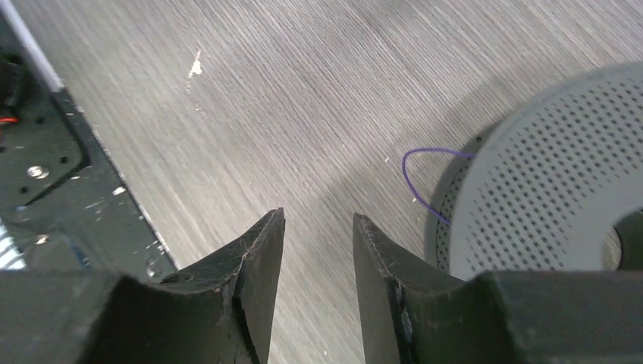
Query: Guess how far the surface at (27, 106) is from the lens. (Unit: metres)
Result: Approx. 0.265 metres.
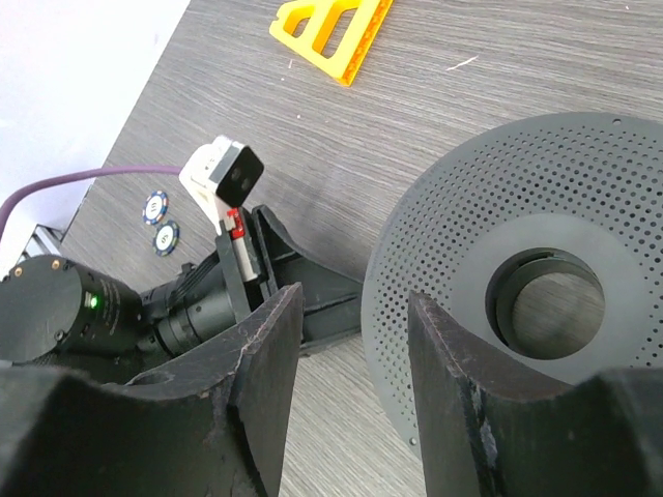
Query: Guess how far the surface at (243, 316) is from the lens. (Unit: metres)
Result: Approx. 0.269 metres.
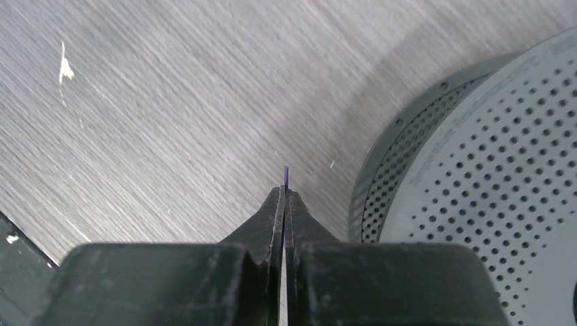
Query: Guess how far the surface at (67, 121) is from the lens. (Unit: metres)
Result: Approx. 0.176 metres.
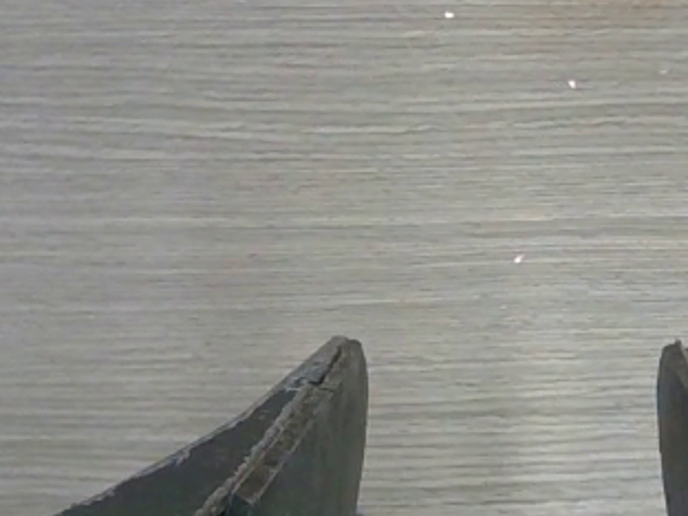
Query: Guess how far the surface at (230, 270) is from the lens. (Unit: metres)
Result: Approx. 0.362 metres.
